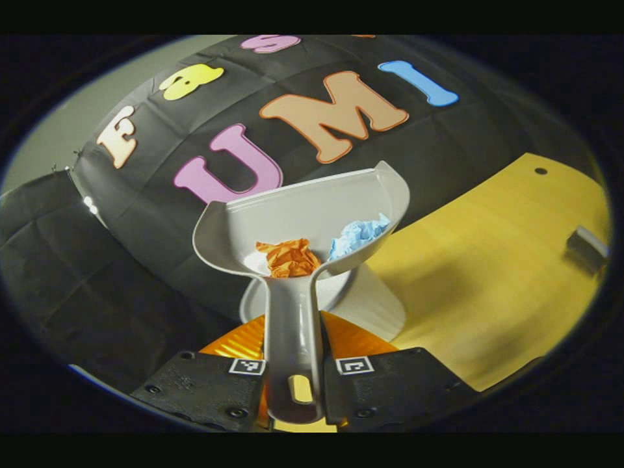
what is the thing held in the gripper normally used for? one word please sweeping
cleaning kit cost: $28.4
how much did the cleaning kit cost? $28.4
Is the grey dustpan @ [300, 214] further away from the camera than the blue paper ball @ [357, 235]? yes
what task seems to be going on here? the gripper is carrying crumpled paper in a dustpan, probably to throw it away.
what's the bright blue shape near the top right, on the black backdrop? a letter i
